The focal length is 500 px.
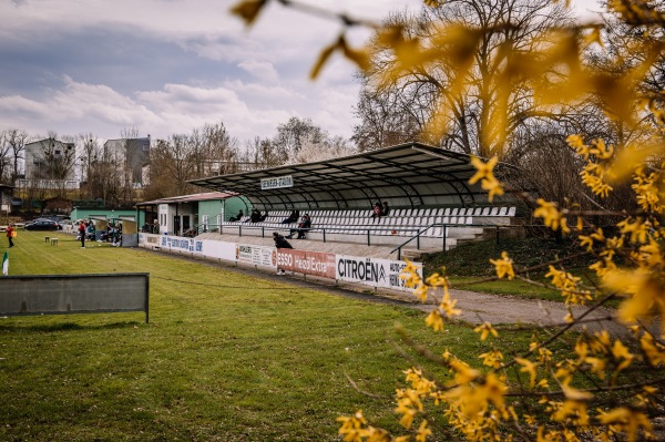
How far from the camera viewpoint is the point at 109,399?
7.22 metres

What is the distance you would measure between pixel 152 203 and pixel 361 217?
3354cm

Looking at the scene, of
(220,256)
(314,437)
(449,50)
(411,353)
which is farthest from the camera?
(220,256)

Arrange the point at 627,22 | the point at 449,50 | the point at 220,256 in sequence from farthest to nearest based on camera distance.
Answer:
the point at 220,256
the point at 627,22
the point at 449,50

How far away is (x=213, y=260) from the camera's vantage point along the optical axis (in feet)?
98.6

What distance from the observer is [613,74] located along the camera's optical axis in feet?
5.35

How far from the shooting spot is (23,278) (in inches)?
459

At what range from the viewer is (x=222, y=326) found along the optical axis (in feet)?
39.0

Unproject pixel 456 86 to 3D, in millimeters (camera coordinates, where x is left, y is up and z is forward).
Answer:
(-382, 414, 1554)

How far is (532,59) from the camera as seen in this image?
60.4 inches

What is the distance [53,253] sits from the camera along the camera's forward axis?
35.1 meters

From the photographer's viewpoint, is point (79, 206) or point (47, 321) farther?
point (79, 206)

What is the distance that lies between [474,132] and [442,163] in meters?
7.64

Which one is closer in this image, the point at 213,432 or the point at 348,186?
the point at 213,432

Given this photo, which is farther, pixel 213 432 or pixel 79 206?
pixel 79 206

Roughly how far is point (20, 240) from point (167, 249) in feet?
69.5

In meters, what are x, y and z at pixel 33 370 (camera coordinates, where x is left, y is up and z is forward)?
(5.06, -2.53, 8.52)

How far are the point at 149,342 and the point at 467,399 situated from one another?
10.1 meters

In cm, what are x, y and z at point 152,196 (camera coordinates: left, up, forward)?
(2801, 379, 7819)

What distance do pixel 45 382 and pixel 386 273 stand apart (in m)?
10.4

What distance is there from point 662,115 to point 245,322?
35.0ft

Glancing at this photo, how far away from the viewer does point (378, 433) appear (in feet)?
8.16

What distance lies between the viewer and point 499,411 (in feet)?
8.04
